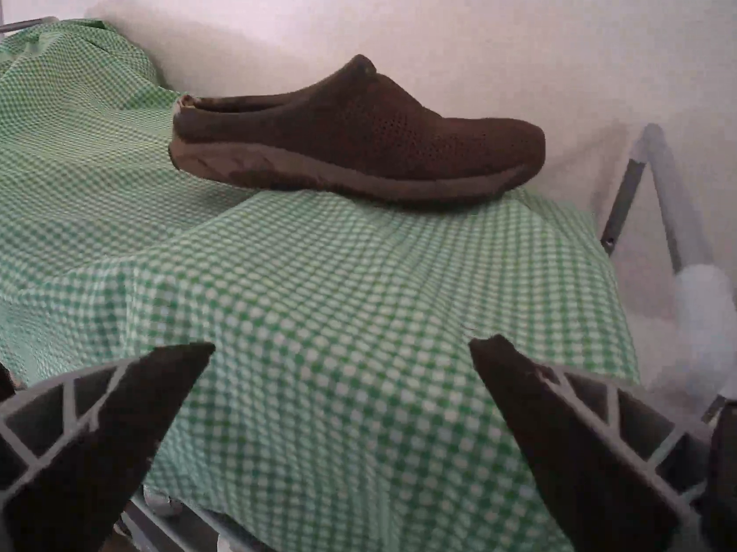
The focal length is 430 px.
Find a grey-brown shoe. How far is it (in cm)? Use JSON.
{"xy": [350, 135], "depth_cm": 26.4}
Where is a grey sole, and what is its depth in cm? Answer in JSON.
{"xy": [248, 165], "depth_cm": 27.4}
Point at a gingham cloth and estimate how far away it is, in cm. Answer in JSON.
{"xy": [342, 425], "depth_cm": 13.6}
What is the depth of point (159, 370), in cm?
9.4
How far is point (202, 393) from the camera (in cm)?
16.3
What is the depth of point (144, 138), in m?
0.401
